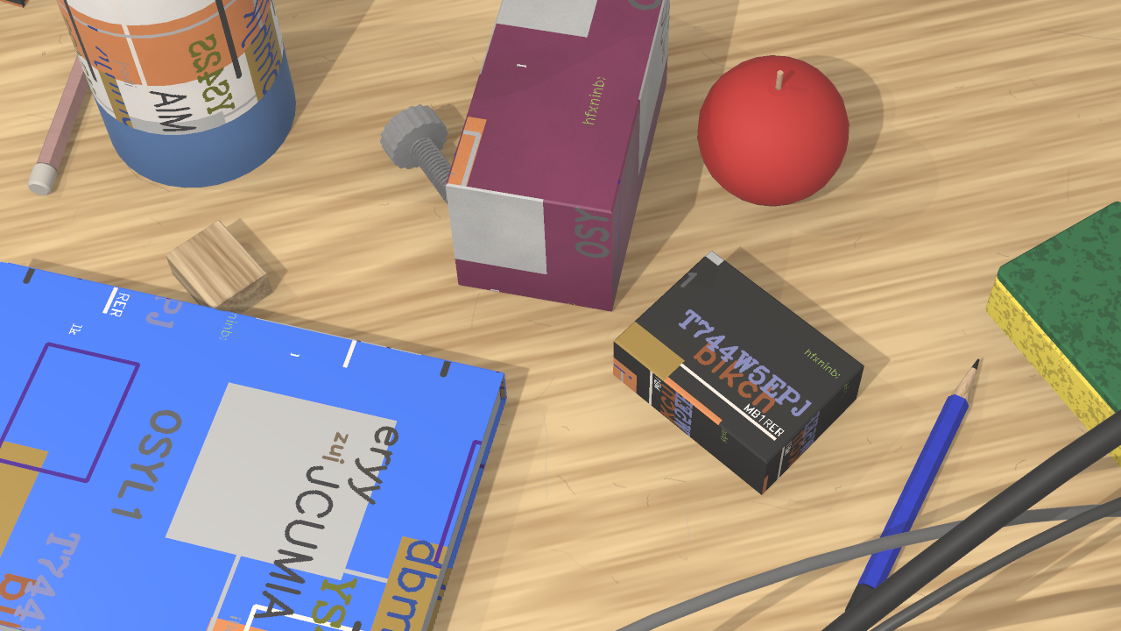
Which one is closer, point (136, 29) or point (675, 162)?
point (136, 29)

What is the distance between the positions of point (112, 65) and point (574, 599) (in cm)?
29.3

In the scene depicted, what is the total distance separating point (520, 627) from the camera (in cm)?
71.8

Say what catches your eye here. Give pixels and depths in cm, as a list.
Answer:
- pencil [59, 131]: 83.7 cm
- block [219, 271]: 78.7 cm

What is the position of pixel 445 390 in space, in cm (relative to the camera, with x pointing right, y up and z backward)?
(-4.7, -3.1, -74.9)

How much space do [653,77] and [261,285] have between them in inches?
7.58

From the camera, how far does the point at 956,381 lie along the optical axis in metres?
0.771

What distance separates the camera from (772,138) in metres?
0.771

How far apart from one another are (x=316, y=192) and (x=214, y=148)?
50mm

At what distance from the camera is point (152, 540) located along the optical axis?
71.7 centimetres

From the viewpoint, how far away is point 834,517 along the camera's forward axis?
739 millimetres

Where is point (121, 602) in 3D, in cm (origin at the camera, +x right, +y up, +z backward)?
(-16.9, -11.1, -70.3)

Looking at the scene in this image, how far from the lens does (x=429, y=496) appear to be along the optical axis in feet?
2.375

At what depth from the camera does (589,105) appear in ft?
2.475

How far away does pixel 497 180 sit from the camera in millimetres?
736

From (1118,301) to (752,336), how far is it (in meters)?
0.151

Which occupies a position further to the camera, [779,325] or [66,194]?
[66,194]

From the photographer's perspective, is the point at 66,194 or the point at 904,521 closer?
the point at 904,521
